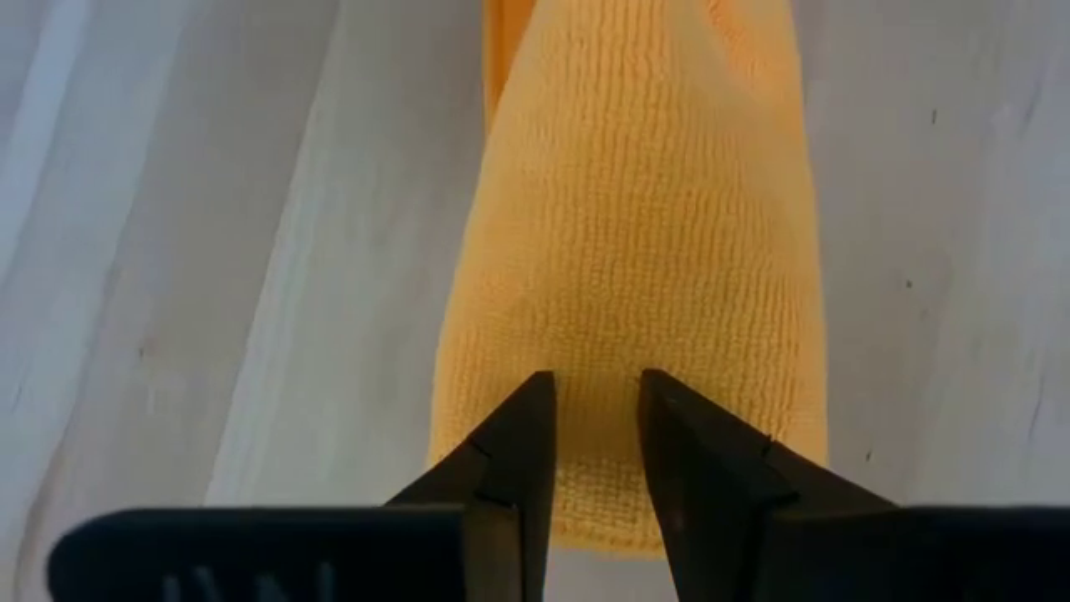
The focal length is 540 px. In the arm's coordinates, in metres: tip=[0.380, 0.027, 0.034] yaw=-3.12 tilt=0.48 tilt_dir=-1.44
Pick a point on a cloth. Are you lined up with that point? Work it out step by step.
Cloth: at (651, 218)
Spot straight below the gripper: (585, 393)
Offset right in the image ~ 0.015 m
Offset up in the image ~ 0.042 m
Image right, in the arm's axes = (cos(yaw), sin(yaw)) = (cos(-3.12), sin(-3.12)) = (-1.000, -0.022)
Image up, in the arm's axes = (-sin(yaw), cos(yaw)) = (0.022, -1.000)
Move = offset right * image right + offset up * image up = 0.015 * (-1.000, -0.022) + 0.042 * (0.022, -1.000) = (-0.014, -0.042) m
Goal = tip + move = (0.380, 0.027) + (-0.014, -0.042) = (0.366, -0.015) m
Length of the move = sqrt((-0.014)**2 + (-0.042)**2) = 0.044 m
Lined up (within 0.02 m)? 0.044 >= 0.02, so no
